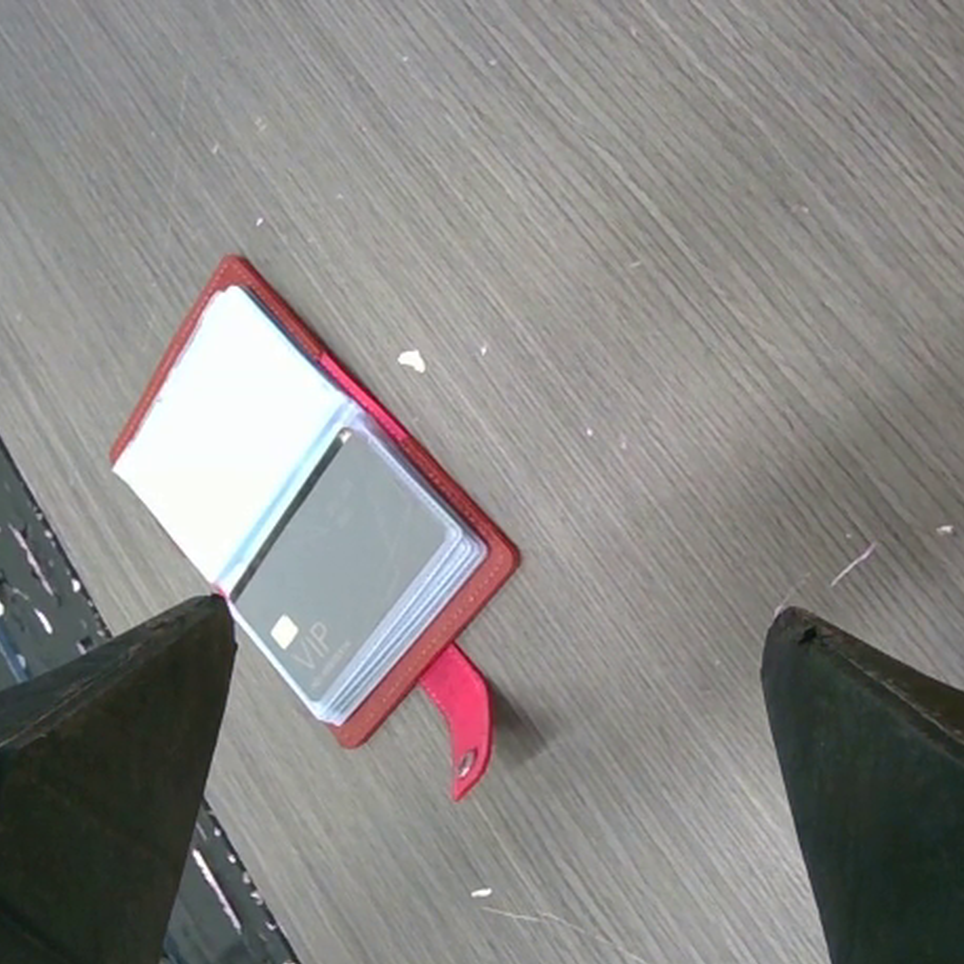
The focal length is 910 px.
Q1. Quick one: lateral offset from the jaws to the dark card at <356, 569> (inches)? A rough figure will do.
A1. left 2 inches

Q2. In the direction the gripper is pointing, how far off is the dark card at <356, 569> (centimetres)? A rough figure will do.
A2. 10 centimetres

